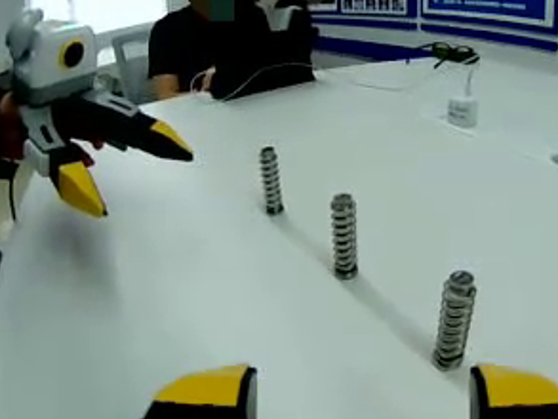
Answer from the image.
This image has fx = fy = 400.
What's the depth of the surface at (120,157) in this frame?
52.7 centimetres.
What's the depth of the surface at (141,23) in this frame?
420.2 centimetres.
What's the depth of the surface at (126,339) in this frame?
22.9 centimetres.
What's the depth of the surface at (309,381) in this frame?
19.2 centimetres.
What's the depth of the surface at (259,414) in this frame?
17.8 centimetres.
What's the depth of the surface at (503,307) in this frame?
21.2 centimetres.
